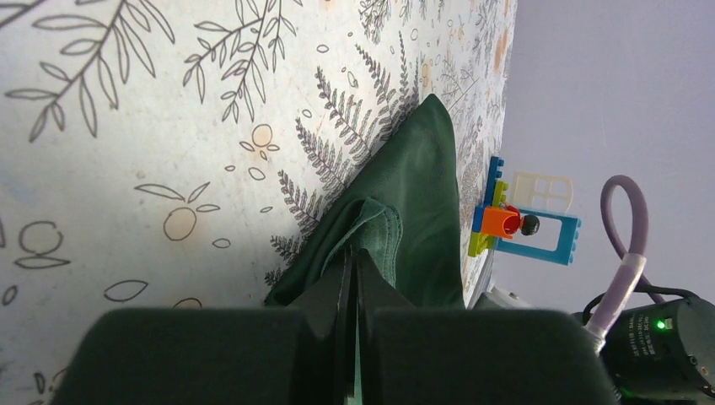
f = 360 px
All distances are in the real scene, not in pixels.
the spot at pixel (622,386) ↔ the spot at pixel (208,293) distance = 27 centimetres
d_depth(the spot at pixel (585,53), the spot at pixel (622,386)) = 28 centimetres
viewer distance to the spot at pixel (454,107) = 28 centimetres
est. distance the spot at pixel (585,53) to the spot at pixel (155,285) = 62 centimetres
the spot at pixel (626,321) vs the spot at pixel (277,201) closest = The spot at pixel (277,201)
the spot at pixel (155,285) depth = 8 centimetres
